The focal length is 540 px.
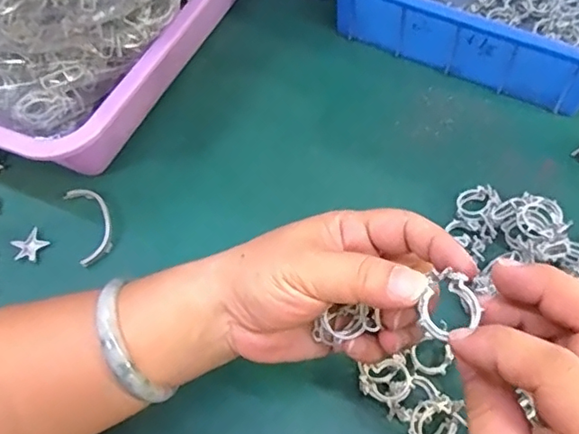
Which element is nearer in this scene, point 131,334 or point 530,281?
point 530,281

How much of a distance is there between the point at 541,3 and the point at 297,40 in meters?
0.22

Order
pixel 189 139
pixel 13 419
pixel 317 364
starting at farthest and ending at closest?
pixel 189 139 > pixel 317 364 > pixel 13 419

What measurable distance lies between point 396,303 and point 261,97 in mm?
278

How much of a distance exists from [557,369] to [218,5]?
15.80 inches

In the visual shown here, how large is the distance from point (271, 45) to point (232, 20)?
52 millimetres

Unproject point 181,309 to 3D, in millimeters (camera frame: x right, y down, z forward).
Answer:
(-53, 44, 268)

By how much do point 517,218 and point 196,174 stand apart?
238 millimetres

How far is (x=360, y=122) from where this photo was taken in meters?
0.44

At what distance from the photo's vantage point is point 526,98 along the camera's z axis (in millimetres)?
438

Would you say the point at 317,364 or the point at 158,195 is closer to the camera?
the point at 317,364

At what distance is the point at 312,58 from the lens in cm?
47.3

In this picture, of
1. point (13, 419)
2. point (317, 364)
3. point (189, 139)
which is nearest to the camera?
point (13, 419)

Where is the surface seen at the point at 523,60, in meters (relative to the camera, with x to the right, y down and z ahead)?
(0.184, -0.123, 0.407)

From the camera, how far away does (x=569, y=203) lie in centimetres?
39.2

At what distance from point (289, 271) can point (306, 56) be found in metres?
0.29

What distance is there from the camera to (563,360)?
0.601 feet

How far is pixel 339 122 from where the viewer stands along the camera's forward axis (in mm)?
438

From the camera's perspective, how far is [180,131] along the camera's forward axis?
442 millimetres

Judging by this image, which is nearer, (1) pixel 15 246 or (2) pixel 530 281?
(2) pixel 530 281

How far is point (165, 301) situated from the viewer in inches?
10.68

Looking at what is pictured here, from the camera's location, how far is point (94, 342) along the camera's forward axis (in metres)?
0.27

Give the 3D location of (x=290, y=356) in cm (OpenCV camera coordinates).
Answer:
(0.1, 6.9, 27.8)
